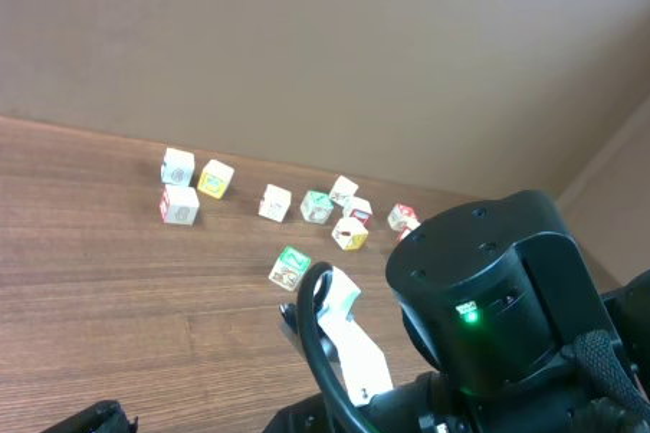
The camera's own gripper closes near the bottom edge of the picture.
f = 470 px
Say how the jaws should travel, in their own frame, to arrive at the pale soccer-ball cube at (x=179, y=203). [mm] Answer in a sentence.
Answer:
It's 182 mm to the left, 84 mm down and 380 mm forward in the gripper's frame.
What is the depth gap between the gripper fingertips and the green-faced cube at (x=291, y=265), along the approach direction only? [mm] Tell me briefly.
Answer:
361 mm more.
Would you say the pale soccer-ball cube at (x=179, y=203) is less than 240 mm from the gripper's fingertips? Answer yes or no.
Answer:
no
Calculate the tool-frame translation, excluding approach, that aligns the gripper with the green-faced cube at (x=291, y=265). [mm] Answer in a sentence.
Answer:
The in-plane displacement from the gripper axis to the green-faced cube at (x=291, y=265) amounts to 69 mm to the left and 145 mm down.
